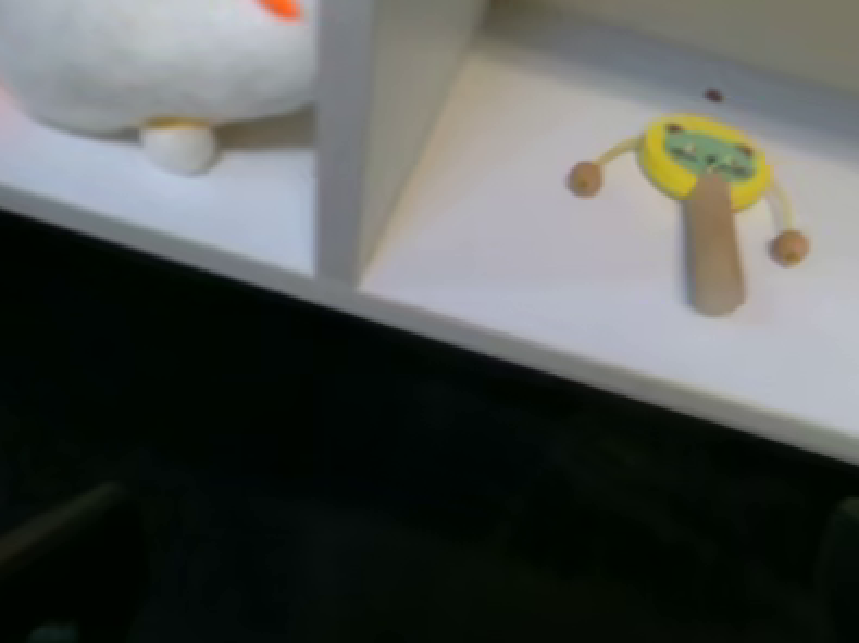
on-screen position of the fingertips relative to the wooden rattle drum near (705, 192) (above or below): Below
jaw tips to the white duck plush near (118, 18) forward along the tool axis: 16 cm
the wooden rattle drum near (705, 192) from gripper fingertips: 24 cm
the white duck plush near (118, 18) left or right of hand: Left
